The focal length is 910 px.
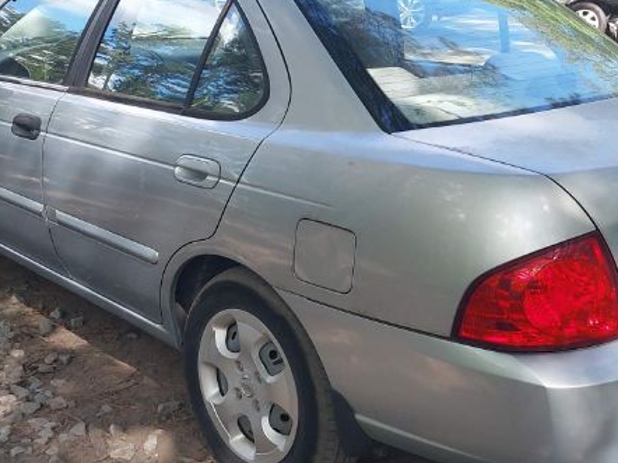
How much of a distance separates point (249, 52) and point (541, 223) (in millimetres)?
1166

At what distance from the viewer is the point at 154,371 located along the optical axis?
371 centimetres

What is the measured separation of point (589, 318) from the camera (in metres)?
2.11

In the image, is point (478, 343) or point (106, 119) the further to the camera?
point (106, 119)

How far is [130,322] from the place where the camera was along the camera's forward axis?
3.36 metres

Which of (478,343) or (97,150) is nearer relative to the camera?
(478,343)

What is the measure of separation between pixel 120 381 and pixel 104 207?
2.62 feet

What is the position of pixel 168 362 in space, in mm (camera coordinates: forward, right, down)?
(3774, -575, 539)

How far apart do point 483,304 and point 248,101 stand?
1.05 m

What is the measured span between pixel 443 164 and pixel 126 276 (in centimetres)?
143

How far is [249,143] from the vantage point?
2.66 m

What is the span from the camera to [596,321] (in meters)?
2.12

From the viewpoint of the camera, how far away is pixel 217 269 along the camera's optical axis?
2869 millimetres

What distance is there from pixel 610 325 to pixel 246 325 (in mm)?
1098

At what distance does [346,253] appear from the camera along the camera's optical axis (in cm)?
234

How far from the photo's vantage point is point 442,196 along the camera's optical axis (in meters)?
2.17

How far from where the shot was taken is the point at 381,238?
2.25 meters

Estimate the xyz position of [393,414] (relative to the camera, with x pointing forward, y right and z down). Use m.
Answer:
(2.34, 0.22, 0.47)

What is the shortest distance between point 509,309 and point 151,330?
1.53 m

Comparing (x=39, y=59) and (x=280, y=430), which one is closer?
(x=280, y=430)

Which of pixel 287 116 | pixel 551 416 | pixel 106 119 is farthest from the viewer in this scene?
pixel 106 119

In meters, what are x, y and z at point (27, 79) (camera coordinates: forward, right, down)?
(3.72, -1.14, -0.62)

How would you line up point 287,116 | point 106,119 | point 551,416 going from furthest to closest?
point 106,119
point 287,116
point 551,416
